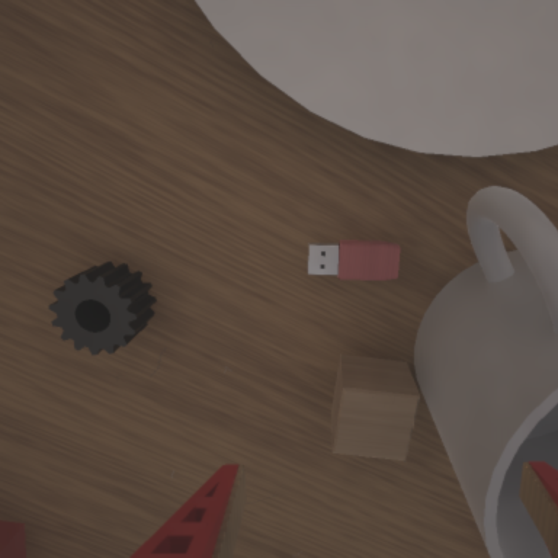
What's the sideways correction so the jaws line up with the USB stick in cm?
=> 0.1 cm to the left.
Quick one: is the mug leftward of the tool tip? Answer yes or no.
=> No.
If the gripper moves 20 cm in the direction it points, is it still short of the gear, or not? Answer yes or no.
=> No.
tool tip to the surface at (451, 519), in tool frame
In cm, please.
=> 4.9 cm to the right, 10.8 cm down, 9.8 cm forward.
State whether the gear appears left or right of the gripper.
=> Left.
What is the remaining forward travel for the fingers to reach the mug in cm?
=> 2.4 cm.
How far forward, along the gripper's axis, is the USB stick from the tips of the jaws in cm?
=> 8.7 cm.
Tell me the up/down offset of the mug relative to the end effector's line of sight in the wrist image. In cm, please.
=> 1.5 cm up.
